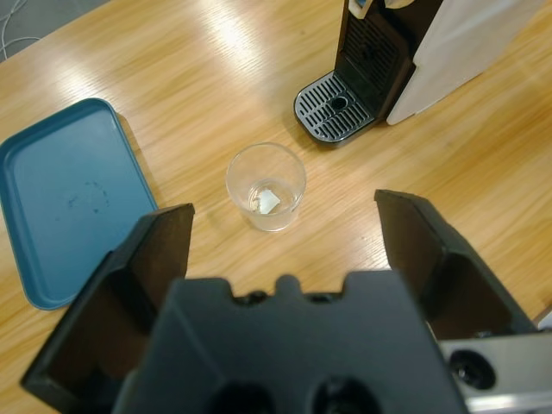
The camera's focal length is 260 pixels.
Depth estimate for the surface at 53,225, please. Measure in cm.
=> Approximately 30.6 centimetres
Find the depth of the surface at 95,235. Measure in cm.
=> Approximately 30.2 centimetres
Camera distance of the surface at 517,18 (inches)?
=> Approximately 9.3 inches
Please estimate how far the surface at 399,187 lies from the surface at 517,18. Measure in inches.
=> Approximately 7.7 inches
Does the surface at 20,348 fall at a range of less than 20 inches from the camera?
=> Yes
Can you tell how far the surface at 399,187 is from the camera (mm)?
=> Approximately 307 millimetres
